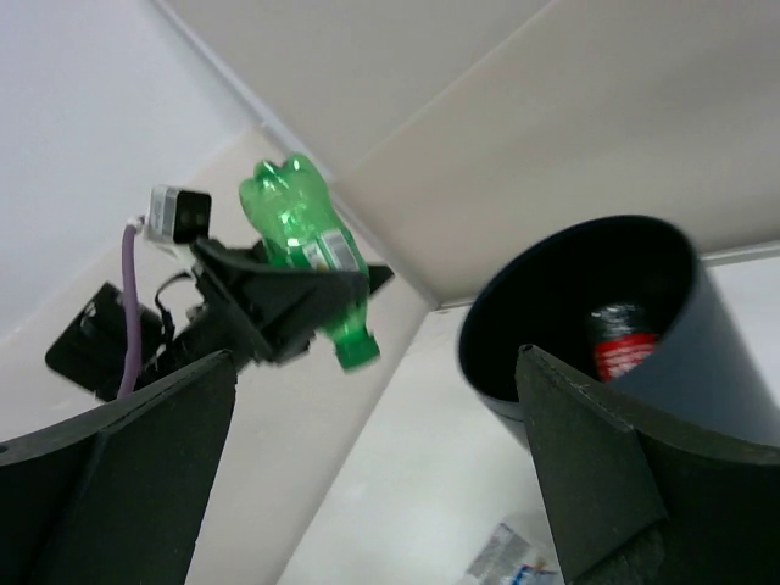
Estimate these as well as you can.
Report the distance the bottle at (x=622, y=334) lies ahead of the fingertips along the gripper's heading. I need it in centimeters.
approximately 20.1 cm
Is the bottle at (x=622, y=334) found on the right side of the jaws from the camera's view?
yes
